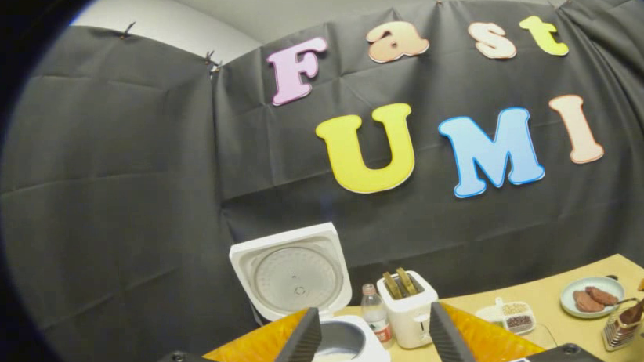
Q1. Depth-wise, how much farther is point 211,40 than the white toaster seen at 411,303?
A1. 1.464 meters

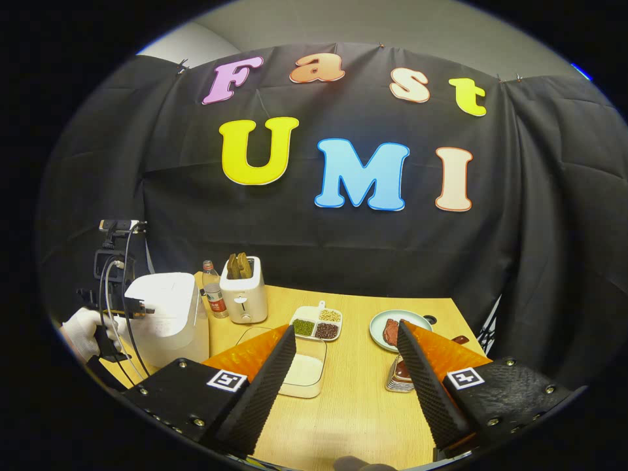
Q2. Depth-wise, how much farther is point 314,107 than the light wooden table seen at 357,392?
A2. 0.347 meters

